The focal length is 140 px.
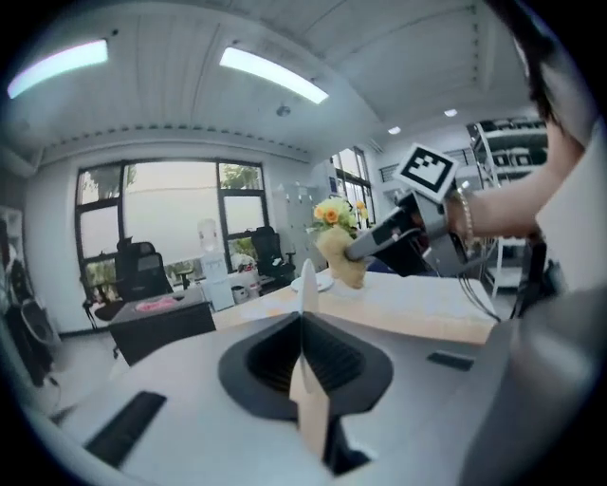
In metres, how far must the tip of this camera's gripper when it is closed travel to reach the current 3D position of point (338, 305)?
0.241

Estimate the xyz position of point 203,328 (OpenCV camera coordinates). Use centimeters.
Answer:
(-19.2, 16.9, 22.1)

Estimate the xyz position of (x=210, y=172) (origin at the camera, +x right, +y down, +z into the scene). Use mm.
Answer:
(-1645, -1256, 2159)

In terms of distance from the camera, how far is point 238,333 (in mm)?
68

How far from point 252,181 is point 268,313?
9.229ft

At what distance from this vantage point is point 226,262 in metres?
2.328

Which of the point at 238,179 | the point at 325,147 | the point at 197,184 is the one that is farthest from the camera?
the point at 325,147

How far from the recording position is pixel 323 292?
398 mm

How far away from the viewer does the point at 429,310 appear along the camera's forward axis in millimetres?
192

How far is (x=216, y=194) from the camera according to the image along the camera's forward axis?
224.6 centimetres

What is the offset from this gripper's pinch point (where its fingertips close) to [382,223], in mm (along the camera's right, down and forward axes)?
(94, -77, 57)

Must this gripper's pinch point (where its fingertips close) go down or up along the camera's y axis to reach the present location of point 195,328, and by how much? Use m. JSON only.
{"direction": "down", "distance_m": 0.112}

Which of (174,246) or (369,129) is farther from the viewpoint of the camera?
(369,129)

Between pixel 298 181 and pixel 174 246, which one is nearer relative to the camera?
pixel 174 246

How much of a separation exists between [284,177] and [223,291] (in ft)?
7.721

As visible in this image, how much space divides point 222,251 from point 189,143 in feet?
6.282

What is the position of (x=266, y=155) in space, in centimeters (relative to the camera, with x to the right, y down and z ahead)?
(-69.5, -173.1, 254.5)

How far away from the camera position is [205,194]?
6.976 ft

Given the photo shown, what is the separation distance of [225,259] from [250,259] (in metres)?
0.455

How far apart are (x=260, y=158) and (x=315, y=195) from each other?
51.17 inches

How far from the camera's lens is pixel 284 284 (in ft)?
7.489

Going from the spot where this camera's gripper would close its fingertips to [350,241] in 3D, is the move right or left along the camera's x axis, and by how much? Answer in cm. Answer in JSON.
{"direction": "right", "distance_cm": 7.1}

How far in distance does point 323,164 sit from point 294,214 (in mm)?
1810

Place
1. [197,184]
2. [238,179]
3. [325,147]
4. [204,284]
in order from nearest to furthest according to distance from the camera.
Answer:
[204,284], [197,184], [238,179], [325,147]

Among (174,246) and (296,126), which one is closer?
(174,246)

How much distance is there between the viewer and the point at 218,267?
1.769 metres

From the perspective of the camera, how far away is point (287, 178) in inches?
111.42
